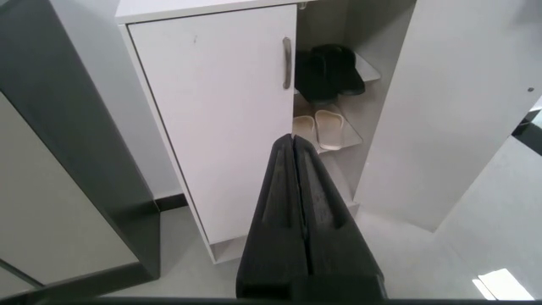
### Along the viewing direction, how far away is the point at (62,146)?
50.0 cm

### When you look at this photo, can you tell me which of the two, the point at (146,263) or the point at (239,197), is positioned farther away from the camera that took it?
The point at (146,263)

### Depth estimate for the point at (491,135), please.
58.3 cm

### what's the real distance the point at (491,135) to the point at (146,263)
93.1 cm

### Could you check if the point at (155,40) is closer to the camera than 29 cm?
No

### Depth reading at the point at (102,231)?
64.4 cm

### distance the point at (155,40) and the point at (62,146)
28.2 cm

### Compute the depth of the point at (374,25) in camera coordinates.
62.3 cm

